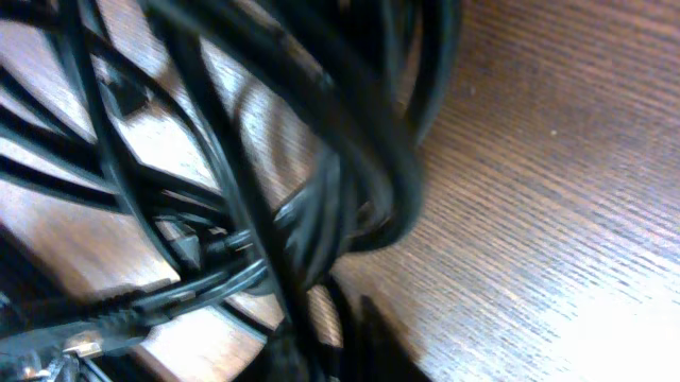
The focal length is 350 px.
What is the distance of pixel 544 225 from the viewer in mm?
102

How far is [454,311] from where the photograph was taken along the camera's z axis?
4.92 inches

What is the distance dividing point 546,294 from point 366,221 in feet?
0.20

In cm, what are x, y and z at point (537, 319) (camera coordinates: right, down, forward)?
(6.5, 4.3, 11.2)

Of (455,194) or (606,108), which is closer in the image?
(606,108)

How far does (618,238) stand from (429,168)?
5.5 cm

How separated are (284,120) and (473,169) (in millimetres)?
72

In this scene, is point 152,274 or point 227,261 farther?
point 152,274

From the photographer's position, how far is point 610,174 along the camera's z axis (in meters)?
0.09

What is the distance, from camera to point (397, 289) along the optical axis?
13.3 cm

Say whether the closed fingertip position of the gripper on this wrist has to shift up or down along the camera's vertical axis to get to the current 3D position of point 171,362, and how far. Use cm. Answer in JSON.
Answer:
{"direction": "down", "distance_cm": 8.7}

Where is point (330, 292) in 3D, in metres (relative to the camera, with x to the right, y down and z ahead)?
(-0.003, 0.045, 0.150)

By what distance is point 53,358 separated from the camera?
0.905 ft

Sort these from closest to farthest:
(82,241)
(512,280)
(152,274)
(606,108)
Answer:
(606,108) → (512,280) → (152,274) → (82,241)

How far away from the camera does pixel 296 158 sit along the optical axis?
0.451 ft

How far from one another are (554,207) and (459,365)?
0.07m

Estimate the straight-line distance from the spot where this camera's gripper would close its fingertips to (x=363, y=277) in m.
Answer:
0.05

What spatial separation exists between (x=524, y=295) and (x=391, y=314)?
50 mm

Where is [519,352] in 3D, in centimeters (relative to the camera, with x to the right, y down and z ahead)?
(6.3, 5.6, 11.8)

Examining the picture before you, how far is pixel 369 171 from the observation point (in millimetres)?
99

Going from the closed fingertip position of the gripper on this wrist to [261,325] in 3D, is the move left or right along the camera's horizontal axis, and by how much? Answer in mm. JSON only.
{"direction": "left", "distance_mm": 39}

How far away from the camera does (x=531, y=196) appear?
10.2cm

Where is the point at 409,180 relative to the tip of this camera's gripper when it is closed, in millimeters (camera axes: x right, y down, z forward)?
(23, -38, 12)

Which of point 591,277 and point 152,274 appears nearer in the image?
point 591,277

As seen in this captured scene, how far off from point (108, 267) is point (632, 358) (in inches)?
11.26

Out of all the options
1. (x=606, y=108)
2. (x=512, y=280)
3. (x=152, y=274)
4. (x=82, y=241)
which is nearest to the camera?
(x=606, y=108)

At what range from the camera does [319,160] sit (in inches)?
5.08
